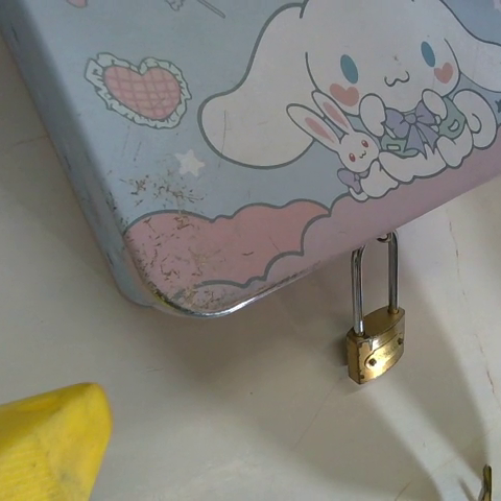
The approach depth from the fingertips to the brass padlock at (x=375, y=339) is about 6.8 cm.
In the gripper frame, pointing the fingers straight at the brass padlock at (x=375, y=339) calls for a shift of 2.6 cm to the right and 3.8 cm down.
